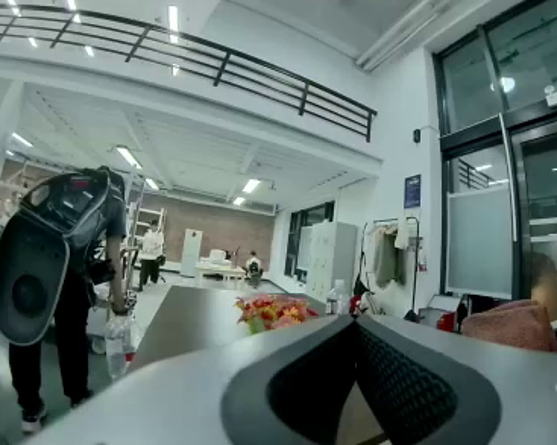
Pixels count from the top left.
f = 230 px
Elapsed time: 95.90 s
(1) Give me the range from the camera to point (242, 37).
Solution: approx. 3.21 m
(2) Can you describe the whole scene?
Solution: A grey table with a bunch of red and yellow flowers stands in a high-ceilinged room with white walls and an upper level. On the left, a person with a large dark pack on their back is bending over and holding clear plastic bottles, while other people are farther back. Pale lockers, hanging clothes and tall windows are on the right side.
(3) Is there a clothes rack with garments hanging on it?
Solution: Yes, there is.
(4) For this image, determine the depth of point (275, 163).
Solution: approx. 4.46 m
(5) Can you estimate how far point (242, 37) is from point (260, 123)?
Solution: approx. 1.76 m
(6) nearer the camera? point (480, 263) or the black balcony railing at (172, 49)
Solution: point (480, 263)
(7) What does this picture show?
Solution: It shows a large indoor room with a mezzanine, seen from over a grey table, with a few people in it.
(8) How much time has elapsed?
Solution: The elapsed time is 95.90 s.
